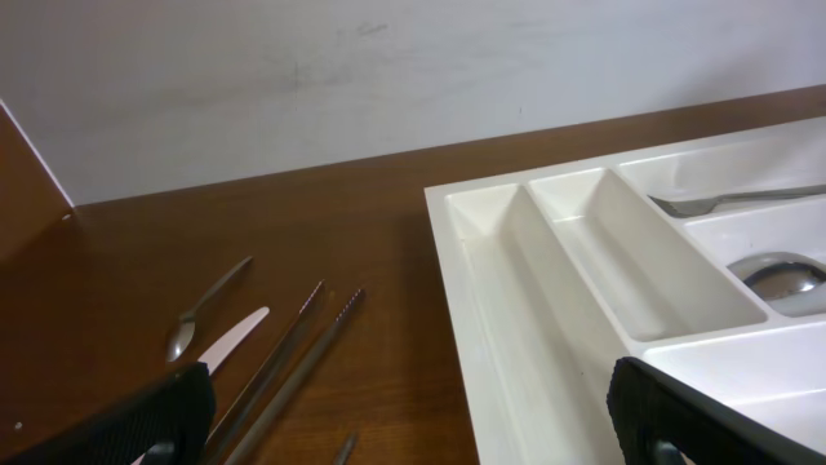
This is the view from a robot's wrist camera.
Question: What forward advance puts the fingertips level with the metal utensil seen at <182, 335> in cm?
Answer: roughly 21.0 centimetres

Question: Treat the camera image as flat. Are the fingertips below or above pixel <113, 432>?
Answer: above

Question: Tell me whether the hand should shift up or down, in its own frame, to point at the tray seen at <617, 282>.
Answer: down

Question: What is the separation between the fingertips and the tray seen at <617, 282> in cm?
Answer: roughly 29.5 centimetres

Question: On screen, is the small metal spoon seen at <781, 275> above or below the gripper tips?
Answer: above

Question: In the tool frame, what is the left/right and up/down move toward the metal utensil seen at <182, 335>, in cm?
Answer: 19.9 centimetres left; 16.2 centimetres down

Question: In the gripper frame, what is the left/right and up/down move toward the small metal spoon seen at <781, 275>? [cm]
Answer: 26.9 centimetres right; 8.9 centimetres down

